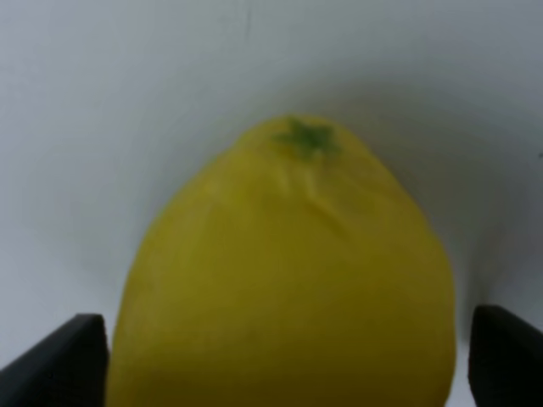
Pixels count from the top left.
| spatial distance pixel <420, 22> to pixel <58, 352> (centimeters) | 10 |
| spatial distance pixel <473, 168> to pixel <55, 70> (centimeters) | 10 |
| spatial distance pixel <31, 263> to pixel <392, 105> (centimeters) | 10 |
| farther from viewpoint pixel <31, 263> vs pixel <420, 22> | pixel <31, 263> |
